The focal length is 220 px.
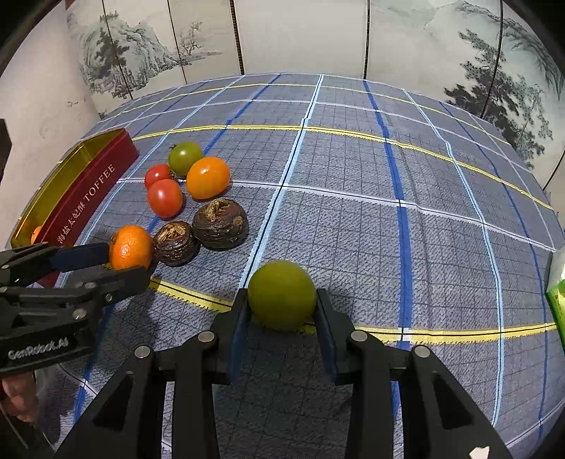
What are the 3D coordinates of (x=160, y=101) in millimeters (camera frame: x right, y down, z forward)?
(-323, -371, 426)

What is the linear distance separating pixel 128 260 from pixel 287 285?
110mm

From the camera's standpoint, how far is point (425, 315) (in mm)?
112

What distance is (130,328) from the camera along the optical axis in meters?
0.119

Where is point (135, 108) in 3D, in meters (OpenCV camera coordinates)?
(-0.425, -0.383, 0.441)

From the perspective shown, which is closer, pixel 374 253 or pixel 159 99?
pixel 374 253

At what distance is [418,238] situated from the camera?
144 millimetres

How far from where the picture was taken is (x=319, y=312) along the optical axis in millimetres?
97

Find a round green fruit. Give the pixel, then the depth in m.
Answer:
(281, 295), 0.098 m

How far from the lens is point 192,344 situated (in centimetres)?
7.0

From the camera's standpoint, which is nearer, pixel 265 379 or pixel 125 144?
pixel 265 379

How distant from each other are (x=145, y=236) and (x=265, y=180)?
11.4 centimetres

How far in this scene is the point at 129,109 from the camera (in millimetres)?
457

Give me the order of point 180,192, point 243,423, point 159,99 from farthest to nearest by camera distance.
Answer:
point 159,99 → point 180,192 → point 243,423

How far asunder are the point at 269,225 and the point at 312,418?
134mm

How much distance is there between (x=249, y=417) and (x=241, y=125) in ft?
1.002

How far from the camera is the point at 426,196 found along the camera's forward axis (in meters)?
0.169

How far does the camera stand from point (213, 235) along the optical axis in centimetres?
13.5
